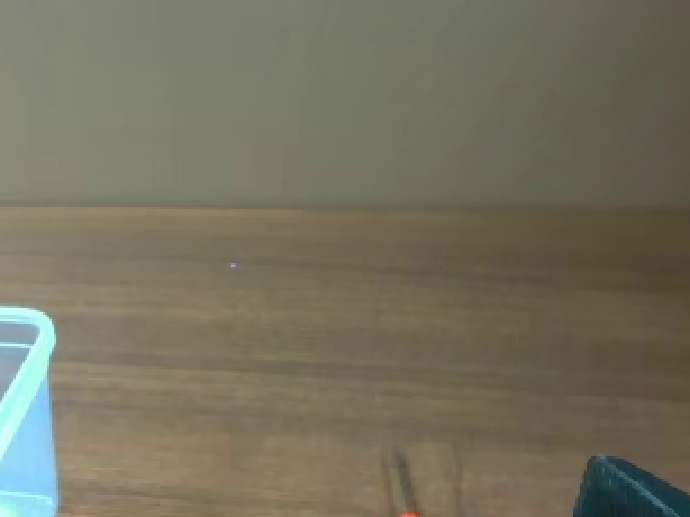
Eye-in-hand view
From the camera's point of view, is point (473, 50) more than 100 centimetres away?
no

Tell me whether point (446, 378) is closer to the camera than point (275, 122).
yes

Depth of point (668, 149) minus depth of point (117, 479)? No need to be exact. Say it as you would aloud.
twenty-nine centimetres

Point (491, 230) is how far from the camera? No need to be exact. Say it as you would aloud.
sixty-one centimetres

